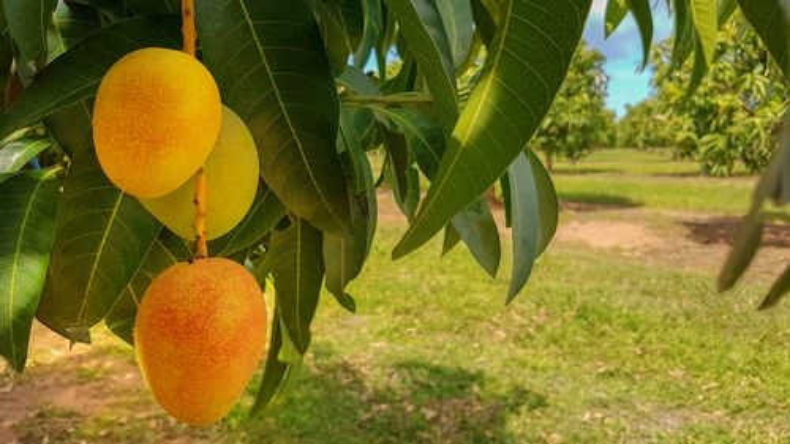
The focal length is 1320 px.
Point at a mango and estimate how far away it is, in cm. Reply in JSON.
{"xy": [201, 337], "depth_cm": 84.9}
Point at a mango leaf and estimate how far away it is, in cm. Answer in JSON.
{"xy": [94, 247], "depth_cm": 96.0}
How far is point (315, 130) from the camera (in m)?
0.906
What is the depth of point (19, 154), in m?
1.081
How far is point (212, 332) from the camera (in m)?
0.849
